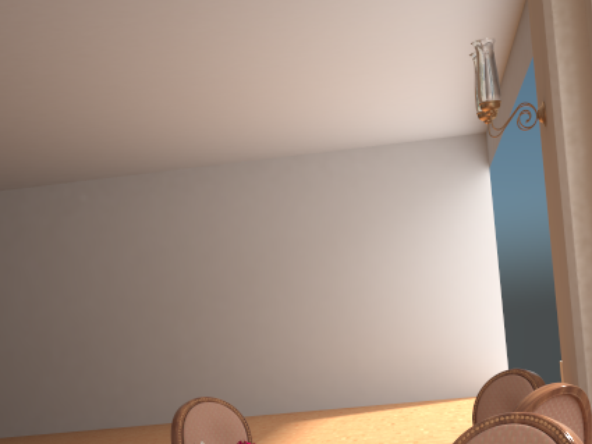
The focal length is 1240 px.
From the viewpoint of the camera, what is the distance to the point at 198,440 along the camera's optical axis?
5049 mm

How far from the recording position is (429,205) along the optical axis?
63.2ft

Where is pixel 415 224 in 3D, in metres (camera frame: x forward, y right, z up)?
(19.26, 1.84, -0.06)

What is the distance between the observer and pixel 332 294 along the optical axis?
19.3 metres

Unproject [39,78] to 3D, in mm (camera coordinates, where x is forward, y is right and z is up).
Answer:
(12547, -2583, 1438)

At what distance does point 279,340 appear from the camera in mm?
19331

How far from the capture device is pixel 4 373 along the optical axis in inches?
777

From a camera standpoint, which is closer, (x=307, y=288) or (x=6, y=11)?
(x=6, y=11)

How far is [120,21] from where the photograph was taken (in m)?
10.8

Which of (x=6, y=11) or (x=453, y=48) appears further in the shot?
(x=453, y=48)

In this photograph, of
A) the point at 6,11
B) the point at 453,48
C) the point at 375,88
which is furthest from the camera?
the point at 375,88

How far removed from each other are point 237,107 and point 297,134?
2.49m

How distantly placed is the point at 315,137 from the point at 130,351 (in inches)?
183

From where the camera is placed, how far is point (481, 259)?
19.1 metres

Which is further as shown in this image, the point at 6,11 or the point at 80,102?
the point at 80,102

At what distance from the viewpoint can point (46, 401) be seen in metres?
19.6

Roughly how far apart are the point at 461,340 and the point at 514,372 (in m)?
14.1

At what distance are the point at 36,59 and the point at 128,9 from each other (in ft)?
5.57

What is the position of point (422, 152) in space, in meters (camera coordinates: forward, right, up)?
(19.34, 1.94, 1.05)

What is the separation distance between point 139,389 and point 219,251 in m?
2.54

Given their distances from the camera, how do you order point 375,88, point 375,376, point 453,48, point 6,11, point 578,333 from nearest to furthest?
point 578,333 → point 6,11 → point 453,48 → point 375,88 → point 375,376

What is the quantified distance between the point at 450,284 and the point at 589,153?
14422mm

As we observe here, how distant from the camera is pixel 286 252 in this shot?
19.4 metres
